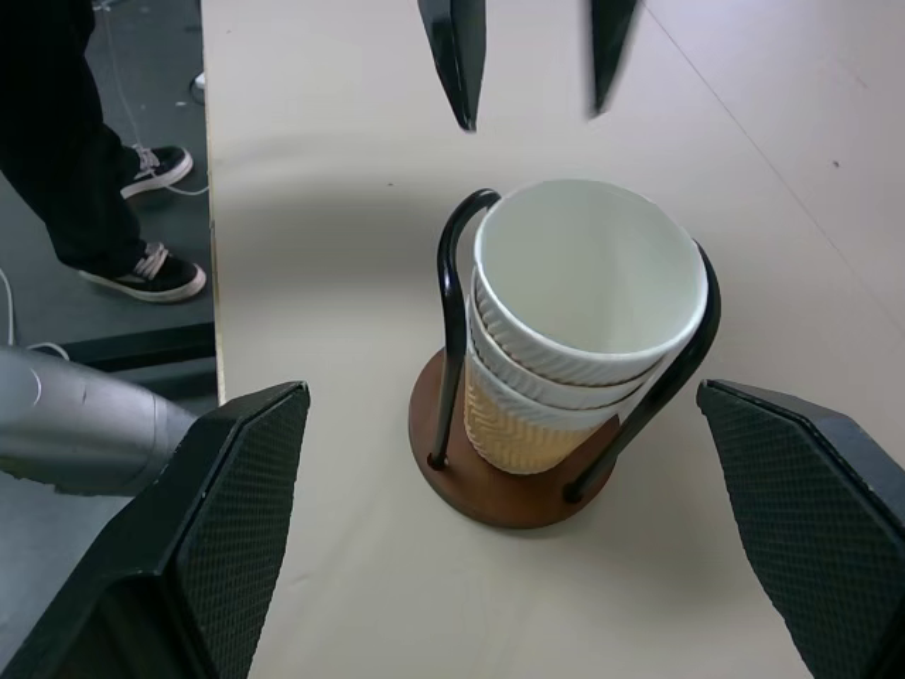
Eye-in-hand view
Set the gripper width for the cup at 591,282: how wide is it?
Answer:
In reality, the cup at 591,282 is 0.068 m wide.
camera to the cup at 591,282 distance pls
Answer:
As far as I can tell, the cup at 591,282 is 0.210 m from the camera.
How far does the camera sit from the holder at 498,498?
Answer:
The camera sees the holder at 498,498 at a depth of 0.255 m.
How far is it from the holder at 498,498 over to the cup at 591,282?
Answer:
distance from the holder at 498,498 to the cup at 591,282 is roughly 0.109 m
